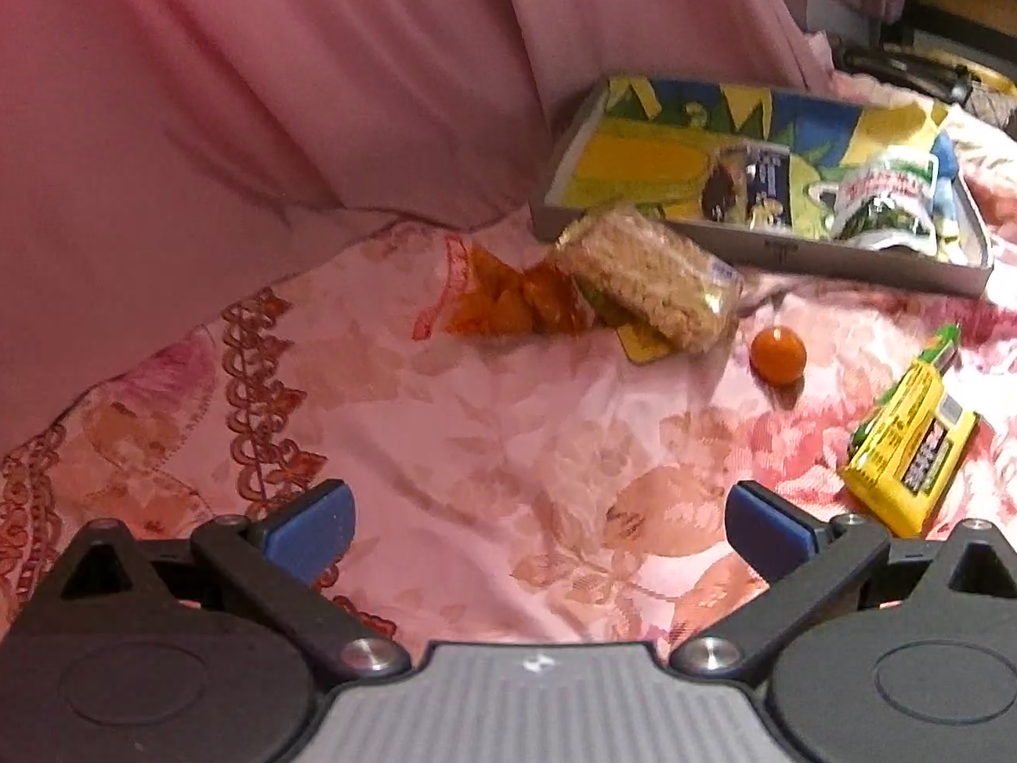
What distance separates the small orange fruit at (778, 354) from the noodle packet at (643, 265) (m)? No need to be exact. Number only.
0.09
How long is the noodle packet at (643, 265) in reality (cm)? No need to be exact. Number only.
11
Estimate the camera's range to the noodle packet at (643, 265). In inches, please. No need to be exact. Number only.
13
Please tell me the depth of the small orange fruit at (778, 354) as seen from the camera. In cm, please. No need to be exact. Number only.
31
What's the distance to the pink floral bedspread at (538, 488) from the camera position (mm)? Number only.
269
